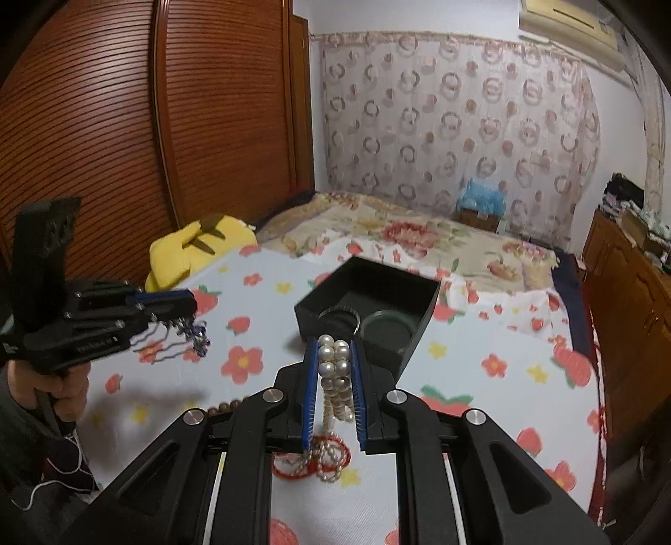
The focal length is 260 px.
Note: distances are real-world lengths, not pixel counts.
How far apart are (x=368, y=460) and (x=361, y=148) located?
7.364ft

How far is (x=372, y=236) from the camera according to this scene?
1.168 metres

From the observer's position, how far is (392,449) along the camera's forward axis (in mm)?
66

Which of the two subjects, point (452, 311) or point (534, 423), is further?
point (452, 311)

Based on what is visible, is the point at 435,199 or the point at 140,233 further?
the point at 435,199

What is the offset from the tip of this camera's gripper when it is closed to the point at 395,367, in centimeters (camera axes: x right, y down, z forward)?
(5.7, 4.5, 10.5)

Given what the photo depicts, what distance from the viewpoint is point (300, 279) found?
0.416 metres

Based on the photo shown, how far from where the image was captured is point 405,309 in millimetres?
339

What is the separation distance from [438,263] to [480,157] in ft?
4.109

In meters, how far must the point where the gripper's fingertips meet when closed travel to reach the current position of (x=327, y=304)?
0.207

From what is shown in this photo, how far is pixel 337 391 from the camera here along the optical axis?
11.8 centimetres

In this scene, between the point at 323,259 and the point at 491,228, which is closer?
the point at 323,259

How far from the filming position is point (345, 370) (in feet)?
0.368

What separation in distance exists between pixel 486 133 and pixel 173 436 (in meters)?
2.129

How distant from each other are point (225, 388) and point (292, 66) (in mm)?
1443

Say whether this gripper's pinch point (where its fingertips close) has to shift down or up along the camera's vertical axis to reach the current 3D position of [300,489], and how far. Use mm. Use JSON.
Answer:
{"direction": "down", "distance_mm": 142}

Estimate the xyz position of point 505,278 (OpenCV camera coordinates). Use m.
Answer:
(0.678, -0.015, 0.866)

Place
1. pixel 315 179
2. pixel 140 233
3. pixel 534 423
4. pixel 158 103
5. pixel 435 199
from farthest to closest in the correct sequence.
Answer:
1. pixel 315 179
2. pixel 435 199
3. pixel 140 233
4. pixel 158 103
5. pixel 534 423

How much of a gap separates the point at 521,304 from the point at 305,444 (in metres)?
0.885

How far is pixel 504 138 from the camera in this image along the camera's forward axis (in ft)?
4.487

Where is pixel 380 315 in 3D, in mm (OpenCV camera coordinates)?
(60, 43, 334)

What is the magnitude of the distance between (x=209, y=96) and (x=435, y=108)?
1.587 m

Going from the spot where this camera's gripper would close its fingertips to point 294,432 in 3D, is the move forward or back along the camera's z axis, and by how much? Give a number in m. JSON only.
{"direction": "back", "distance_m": 0.061}

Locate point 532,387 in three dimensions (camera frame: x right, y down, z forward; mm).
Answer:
(234, 124, 220)

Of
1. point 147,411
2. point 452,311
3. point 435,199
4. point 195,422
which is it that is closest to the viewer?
point 195,422

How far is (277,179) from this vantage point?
1244 mm

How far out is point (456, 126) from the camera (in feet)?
4.976
